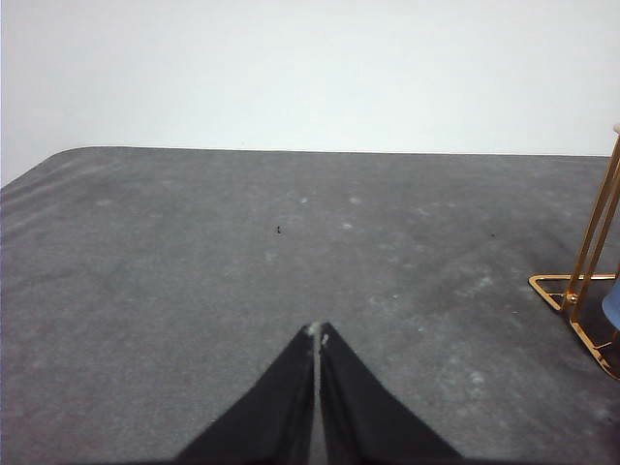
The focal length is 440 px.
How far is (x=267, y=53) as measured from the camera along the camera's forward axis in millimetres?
667

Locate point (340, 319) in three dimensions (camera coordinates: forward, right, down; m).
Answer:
(0.355, 0.019, 0.070)

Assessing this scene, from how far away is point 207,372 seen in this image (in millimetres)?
302

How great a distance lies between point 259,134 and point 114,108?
9.06 inches

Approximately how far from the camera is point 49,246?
0.446 metres

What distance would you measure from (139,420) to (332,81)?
0.562 m

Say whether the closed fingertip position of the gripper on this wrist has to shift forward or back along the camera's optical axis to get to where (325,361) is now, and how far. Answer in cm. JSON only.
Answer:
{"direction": "back", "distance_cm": 2.2}

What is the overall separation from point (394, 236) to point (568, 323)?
0.185m

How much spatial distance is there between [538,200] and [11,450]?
1.973ft

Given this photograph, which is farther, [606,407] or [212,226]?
[212,226]

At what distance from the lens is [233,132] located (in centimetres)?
72.3

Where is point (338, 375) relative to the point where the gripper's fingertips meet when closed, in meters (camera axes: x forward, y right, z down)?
(-0.031, 0.003, 0.000)

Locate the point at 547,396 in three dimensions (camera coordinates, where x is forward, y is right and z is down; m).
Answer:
(0.292, 0.152, 0.108)

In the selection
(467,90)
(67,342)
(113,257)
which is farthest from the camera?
(467,90)

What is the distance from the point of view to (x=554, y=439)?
0.862ft

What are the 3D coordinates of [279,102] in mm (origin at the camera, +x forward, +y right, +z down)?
(701, -60, -209)

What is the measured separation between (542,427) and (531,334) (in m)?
0.091

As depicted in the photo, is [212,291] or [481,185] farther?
[481,185]

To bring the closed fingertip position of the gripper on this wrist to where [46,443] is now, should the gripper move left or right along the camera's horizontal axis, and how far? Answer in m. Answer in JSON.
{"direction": "left", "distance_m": 0.156}

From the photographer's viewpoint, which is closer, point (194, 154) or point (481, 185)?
point (481, 185)

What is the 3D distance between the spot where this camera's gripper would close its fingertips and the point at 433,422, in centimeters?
18.5

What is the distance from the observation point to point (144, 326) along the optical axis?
13.46 inches

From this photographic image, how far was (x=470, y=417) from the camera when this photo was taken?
27.5 cm

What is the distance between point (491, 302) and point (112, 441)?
11.92 inches

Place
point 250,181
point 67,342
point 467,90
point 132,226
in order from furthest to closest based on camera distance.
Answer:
point 467,90 > point 250,181 > point 132,226 > point 67,342

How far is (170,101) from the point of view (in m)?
0.700

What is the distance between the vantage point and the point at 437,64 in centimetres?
67.6
